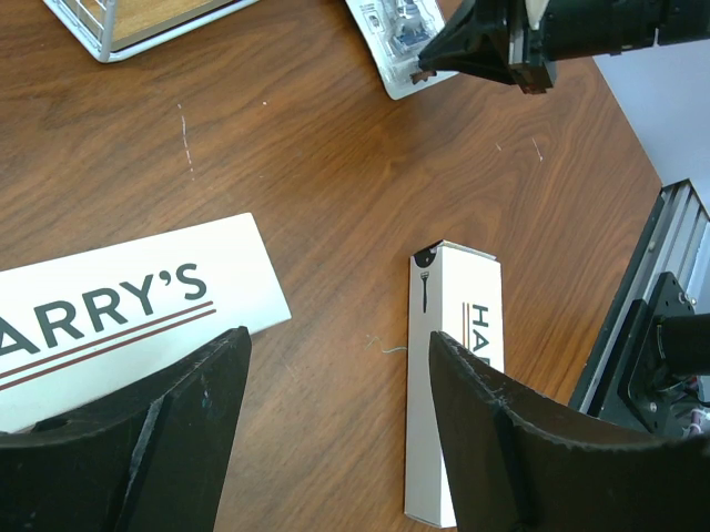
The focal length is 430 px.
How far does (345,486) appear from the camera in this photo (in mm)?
246

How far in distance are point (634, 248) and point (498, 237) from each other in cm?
24.4

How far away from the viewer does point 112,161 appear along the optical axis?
0.214m

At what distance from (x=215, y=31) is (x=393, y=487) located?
0.976 feet

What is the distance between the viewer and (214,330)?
0.190m

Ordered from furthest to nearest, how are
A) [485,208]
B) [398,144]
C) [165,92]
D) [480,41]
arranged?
[485,208] → [398,144] → [480,41] → [165,92]

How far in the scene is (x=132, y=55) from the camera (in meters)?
0.229

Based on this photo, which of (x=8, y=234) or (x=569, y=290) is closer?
(x=8, y=234)

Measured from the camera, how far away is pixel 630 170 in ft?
1.775

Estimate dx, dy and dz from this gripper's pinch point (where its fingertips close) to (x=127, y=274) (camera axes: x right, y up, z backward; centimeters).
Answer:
(-8.8, 2.2, -2.7)

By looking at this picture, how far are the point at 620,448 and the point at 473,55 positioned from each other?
305mm

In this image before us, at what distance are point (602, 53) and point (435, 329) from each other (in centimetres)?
18.8

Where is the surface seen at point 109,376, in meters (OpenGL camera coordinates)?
(-0.097, -0.041, -0.165)

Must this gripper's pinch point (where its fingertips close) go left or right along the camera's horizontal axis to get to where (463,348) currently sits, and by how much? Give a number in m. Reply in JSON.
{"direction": "right", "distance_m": 0.037}

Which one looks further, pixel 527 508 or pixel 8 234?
pixel 8 234

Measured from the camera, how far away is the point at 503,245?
0.368 m

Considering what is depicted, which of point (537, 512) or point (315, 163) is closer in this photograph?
point (537, 512)

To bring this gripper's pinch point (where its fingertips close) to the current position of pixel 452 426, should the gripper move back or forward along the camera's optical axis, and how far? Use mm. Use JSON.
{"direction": "back", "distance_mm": 34}

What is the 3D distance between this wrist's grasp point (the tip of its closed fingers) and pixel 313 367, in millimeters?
109

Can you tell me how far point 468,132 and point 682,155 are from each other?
0.427 m

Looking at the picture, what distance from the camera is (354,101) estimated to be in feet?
1.017

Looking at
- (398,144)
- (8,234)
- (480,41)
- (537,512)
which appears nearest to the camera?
(537,512)

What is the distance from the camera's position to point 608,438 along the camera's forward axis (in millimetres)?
62

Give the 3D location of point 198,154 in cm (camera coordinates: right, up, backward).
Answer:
(-9.1, 6.4, -23.8)

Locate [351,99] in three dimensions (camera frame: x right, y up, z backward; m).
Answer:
(-0.008, 0.122, -0.308)

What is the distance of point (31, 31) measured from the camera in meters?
0.206
